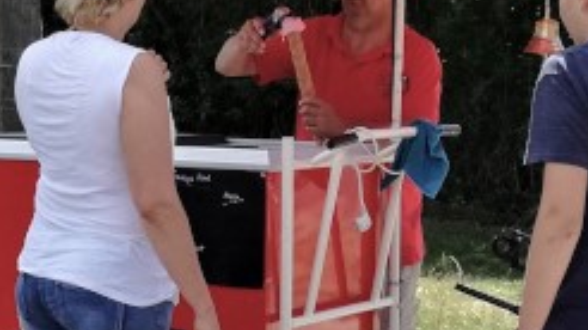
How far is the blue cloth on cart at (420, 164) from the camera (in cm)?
480.1
